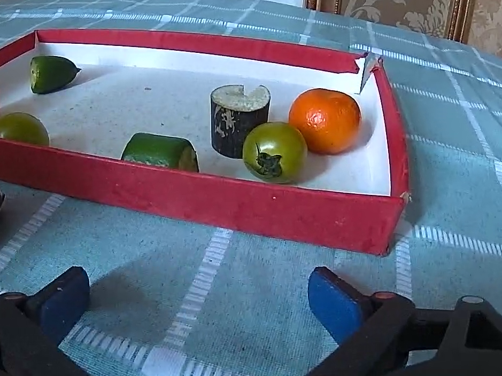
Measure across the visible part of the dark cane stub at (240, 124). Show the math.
Real size ≈ 4.5 cm
Edge pixels: (240, 85), (240, 158)
Size in the image = 158 - 85 = 73 px
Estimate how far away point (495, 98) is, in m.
0.344
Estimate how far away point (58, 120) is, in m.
0.270
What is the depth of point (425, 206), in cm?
20.4
